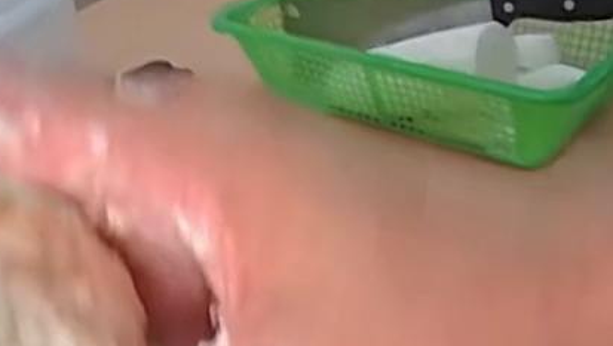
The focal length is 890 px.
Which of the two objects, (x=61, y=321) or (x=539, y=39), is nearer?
(x=61, y=321)

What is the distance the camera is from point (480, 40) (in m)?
0.61

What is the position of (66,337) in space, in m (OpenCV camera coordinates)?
(-0.035, 0.024, 0.133)

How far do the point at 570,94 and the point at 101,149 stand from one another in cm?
45.5

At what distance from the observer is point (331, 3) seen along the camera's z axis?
687 millimetres

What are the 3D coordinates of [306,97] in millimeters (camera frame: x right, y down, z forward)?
(0, -61, 714)

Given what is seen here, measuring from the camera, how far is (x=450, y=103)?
0.58 metres

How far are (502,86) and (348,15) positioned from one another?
0.20 m

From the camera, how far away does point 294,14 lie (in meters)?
0.70

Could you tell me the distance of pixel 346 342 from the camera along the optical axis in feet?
0.45

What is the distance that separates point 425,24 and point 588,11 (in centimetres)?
13.5

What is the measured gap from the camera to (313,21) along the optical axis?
713 mm

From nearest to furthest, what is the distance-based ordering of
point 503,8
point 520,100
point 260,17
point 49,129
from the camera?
1. point 49,129
2. point 520,100
3. point 503,8
4. point 260,17

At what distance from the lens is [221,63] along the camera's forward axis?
1045 mm

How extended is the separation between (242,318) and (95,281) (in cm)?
2.6

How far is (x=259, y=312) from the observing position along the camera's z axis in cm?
14.0

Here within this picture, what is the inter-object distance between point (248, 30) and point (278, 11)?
3.8 cm

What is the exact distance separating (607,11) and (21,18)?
1.406ft

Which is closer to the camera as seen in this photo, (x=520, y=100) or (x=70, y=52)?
(x=520, y=100)

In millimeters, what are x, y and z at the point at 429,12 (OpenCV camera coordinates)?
(90, -117, 648)

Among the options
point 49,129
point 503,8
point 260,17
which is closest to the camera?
point 49,129

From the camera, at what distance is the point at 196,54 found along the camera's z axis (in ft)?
3.42

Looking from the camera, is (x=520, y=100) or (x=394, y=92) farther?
(x=394, y=92)
